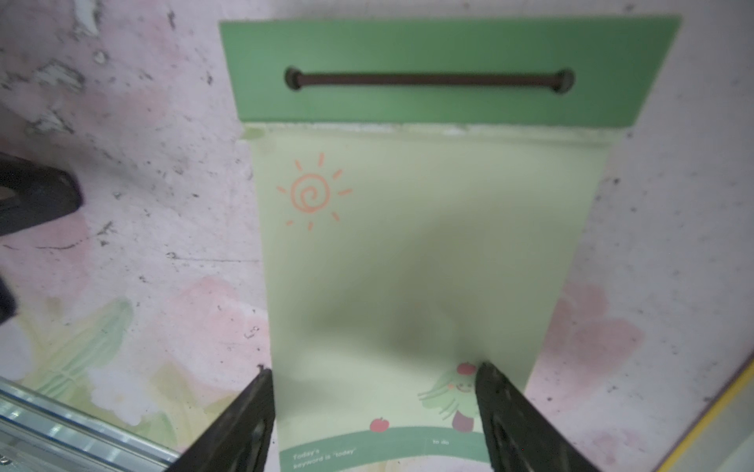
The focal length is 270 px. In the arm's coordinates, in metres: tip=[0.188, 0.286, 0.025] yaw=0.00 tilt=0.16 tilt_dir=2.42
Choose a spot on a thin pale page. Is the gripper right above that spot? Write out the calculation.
Thin pale page: at (422, 225)
Going straight down, the gripper lands at: (375, 377)
Error right in the picture ≈ 0.013 m
Error up in the picture ≈ 0.056 m
Picture right, in the arm's axes = (cos(yaw), sin(yaw)) = (cos(0.00), sin(0.00)) = (1.000, 0.000)
Picture up, in the arm's axes = (-sin(yaw), cos(yaw)) = (0.000, 1.000)
Move = error right × picture right + error up × picture up = 0.013 × (1.000, 0.000) + 0.056 × (0.000, 1.000) = (0.013, 0.056) m
Goal = tip + move = (0.188, 0.286) + (0.013, 0.056) = (0.201, 0.342) m
Distance to move = √(0.013² + 0.056²) = 0.057 m
Lined up (within 0.02 m)? 0.057 ≥ 0.02, so no
